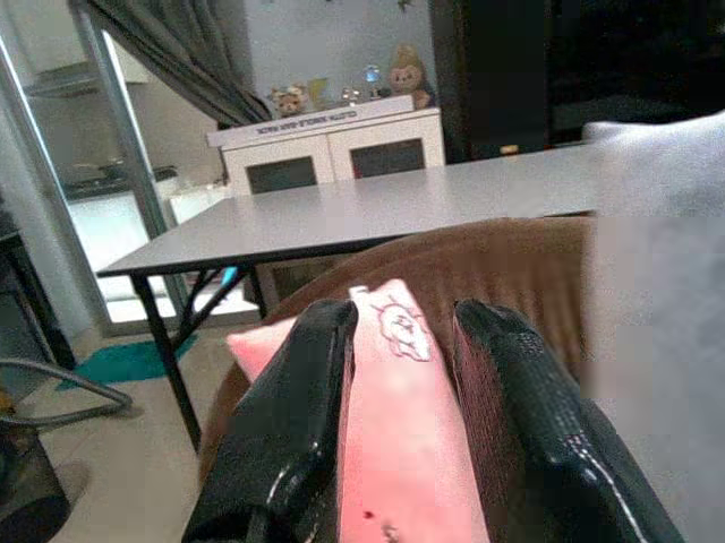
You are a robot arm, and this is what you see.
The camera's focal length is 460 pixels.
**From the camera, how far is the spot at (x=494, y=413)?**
~7.1 cm

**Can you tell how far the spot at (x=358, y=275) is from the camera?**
~75.0 cm

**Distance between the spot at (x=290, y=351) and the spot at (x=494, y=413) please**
~3.4 cm

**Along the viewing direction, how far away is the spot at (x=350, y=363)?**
~8.3 cm

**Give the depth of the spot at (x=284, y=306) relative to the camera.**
~73.5 cm

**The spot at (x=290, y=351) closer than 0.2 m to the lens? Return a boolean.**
true

